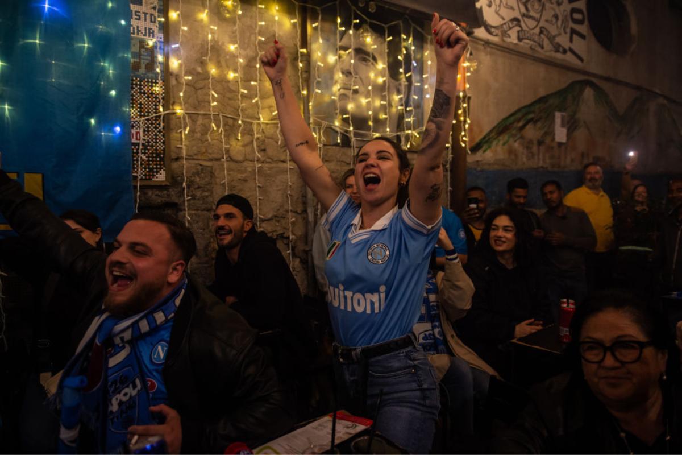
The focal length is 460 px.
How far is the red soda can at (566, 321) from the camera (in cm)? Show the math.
Opposite edges: (568, 298), (563, 343)
Physical size: about 30.2 cm
Size in the image = sqrt((568 - 563)^2 + (343 - 298)^2) = 45 px
Distance = focal length * physical size / size in the image = 460 * 30.2 / 45 = 308.7 cm
